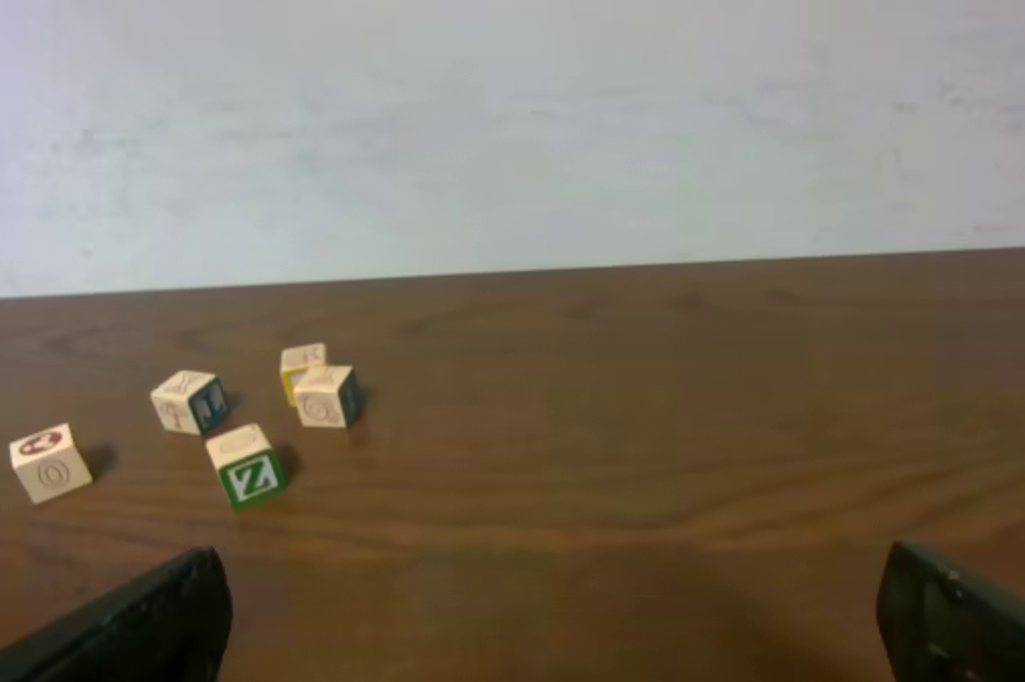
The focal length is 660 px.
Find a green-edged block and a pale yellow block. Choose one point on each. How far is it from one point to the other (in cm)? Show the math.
Green-edged block: at (252, 476), depth ≈ 36.1 cm
Pale yellow block: at (49, 466), depth ≈ 36.9 cm
Offset across the image ≈ 11.9 cm
Depth offset = 36.9 - 36.1 = 0.8 cm
Distance = √(offset across the image² + depth offset²) = √(11.9² + 0.8²) = 11.9 cm
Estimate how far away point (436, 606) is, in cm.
29.8
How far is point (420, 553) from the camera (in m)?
0.327
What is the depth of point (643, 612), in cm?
29.0
